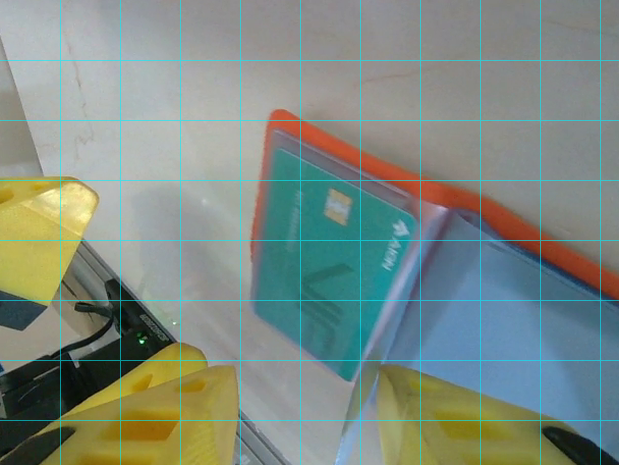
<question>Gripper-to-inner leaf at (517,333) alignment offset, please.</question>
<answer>right: 57 millimetres and up: 1 millimetre</answer>
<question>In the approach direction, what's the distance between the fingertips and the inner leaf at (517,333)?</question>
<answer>roughly 17 millimetres</answer>
